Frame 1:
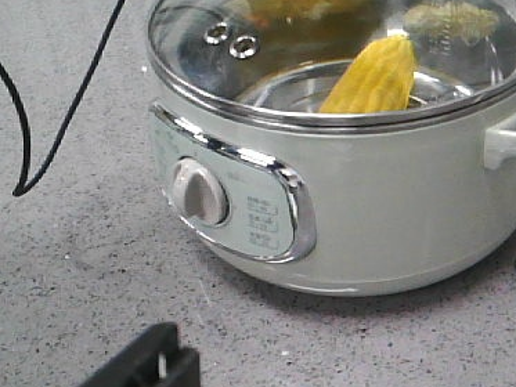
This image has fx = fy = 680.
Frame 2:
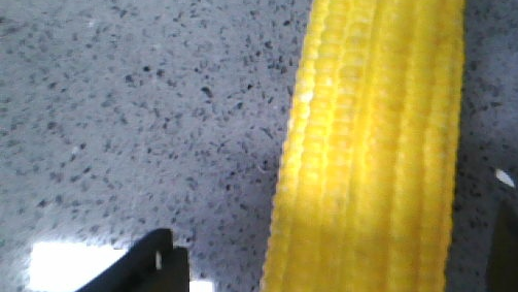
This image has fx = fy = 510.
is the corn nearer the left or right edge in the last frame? Right
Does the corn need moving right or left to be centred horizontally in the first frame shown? Left
